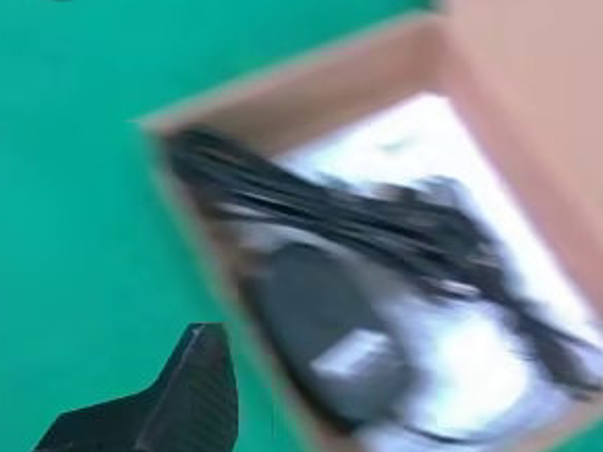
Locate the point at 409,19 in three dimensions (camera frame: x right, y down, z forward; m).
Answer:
(0.056, -0.104, 0.466)

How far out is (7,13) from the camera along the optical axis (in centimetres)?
51.6

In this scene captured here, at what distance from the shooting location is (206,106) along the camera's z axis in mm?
457

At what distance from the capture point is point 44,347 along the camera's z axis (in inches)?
16.53

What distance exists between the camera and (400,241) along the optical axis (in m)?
0.438

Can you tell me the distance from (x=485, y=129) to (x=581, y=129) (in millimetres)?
62

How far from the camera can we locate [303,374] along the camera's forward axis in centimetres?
38.9

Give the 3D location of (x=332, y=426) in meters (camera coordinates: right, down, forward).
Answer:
(0.014, 0.088, 0.398)

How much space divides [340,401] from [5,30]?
27.2 cm

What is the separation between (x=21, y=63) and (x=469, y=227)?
244 mm

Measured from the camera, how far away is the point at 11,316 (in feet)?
1.403

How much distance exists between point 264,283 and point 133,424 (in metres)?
0.286

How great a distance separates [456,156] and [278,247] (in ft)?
0.369

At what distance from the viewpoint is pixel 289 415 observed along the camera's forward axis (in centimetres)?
40.4

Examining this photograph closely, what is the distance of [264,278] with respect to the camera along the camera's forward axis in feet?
1.337

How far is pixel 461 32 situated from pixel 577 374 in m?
0.210

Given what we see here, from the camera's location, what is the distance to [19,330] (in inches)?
16.69

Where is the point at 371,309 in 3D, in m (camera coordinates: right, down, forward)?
(0.032, 0.037, 0.396)
